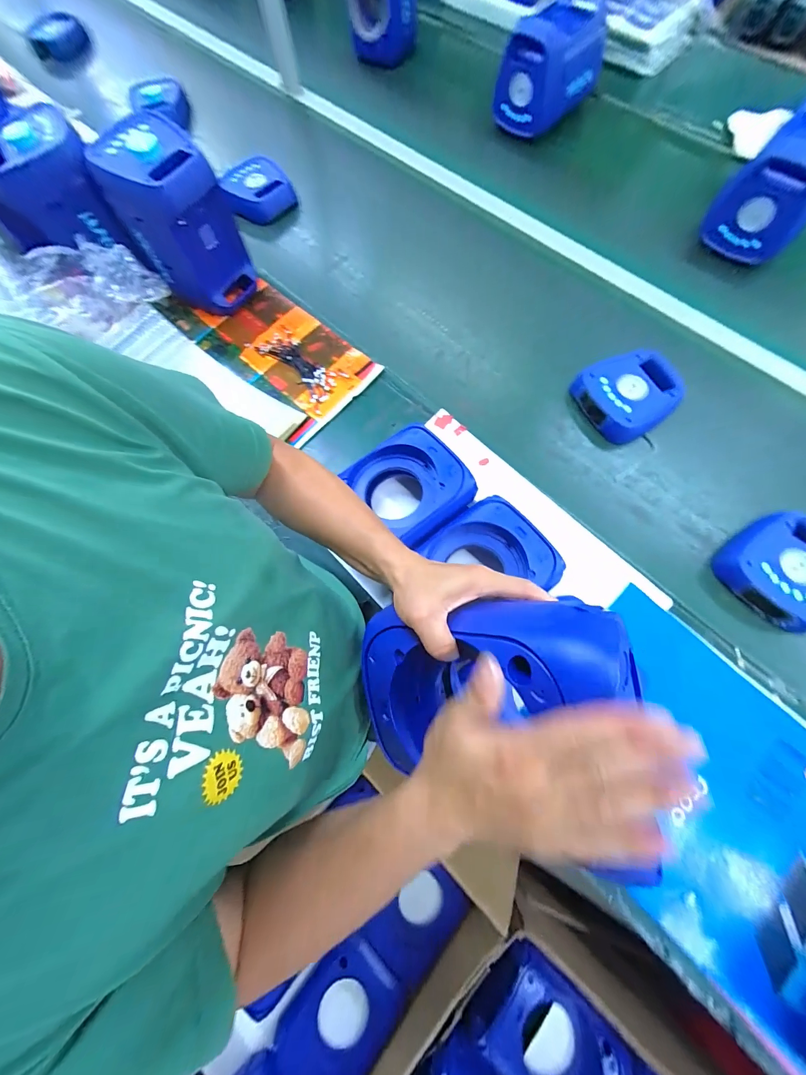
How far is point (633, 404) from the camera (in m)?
0.64
